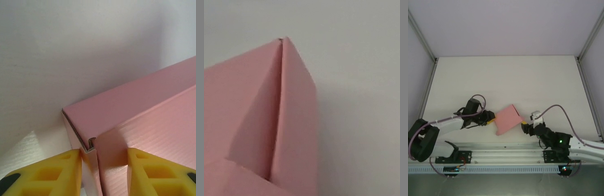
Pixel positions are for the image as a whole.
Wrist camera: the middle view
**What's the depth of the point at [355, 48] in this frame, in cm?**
About 32.0 cm.

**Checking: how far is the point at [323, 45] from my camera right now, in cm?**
About 33.0 cm.

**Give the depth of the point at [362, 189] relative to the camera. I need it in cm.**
About 21.7 cm.

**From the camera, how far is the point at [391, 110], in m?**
About 0.260 m.

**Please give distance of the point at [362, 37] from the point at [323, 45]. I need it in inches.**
About 1.4 in.

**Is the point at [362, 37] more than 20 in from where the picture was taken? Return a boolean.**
False

